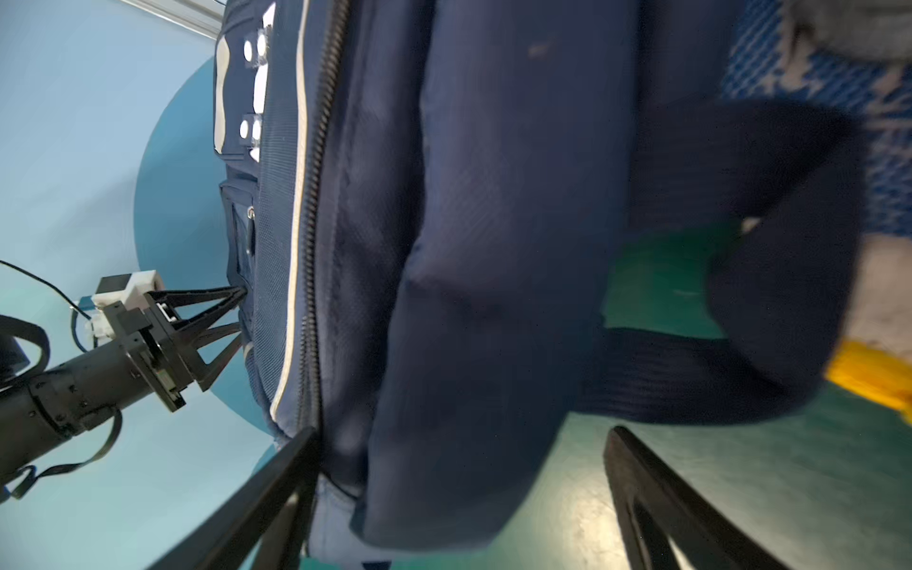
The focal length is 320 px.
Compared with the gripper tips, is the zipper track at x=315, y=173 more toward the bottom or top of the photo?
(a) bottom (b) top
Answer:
b
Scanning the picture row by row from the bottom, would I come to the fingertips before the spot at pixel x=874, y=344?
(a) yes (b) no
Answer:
a
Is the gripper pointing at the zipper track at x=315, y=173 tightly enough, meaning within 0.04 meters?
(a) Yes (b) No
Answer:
b
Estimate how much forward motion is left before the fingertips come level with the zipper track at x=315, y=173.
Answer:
18 millimeters.
